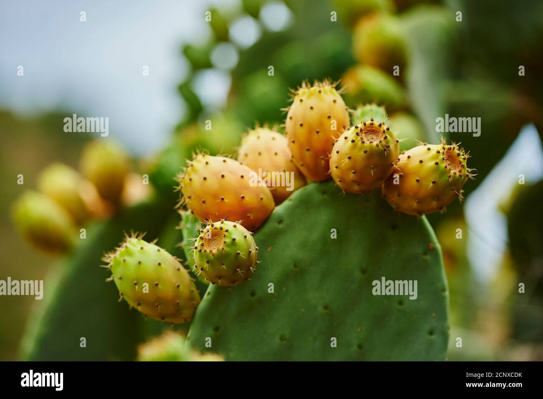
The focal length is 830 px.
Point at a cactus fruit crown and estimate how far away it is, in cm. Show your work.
Position in the image: (315, 127)
Opposite edges: (309, 179), (320, 82)
Span in pixels = sqrt((320 - 309)^2 + (179 - 82)^2) = 98 px
Actual span: about 7.1 cm
Distance = focal length * actual span / span in pixels = 830 * 7.1 / 98 = 60.1 cm
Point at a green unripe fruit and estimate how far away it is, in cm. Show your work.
Position in the image: (152, 281)
Opposite edges: (115, 250), (193, 315)
Span in pixels = sqrt((193 - 115)^2 + (315 - 250)^2) = 102 px
Actual span: about 7.1 cm
Distance = focal length * actual span / span in pixels = 830 * 7.1 / 102 = 57.8 cm
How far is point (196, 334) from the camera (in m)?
0.591
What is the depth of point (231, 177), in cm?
59.3
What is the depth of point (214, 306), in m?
0.591
